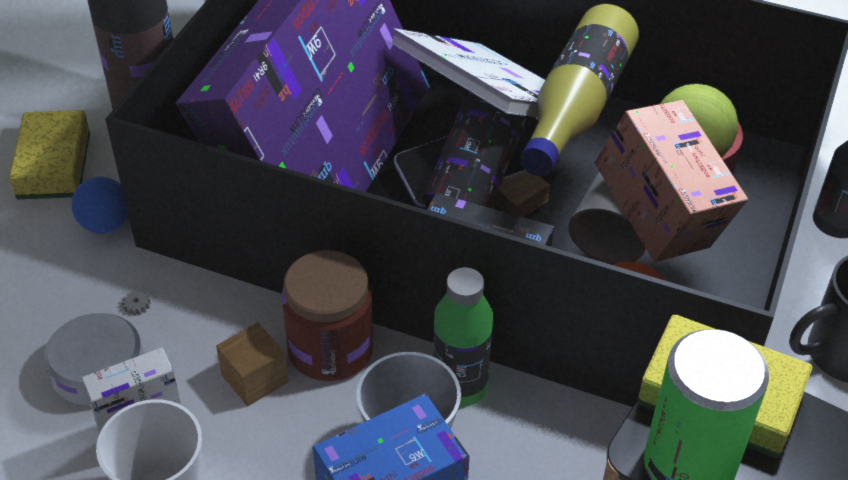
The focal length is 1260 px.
| further back: point (653, 285) or the ball at (99, 205) | The ball at (99, 205) |
| dist the mug at (827, 327) to point (653, 285) | 218 mm |
| straight-line distance the ball at (99, 205) to the bottle at (465, 333) | 405 mm |
| depth at the can at (88, 351) | 1121 mm |
| the bottle at (465, 333) distance to camera | 1052 mm |
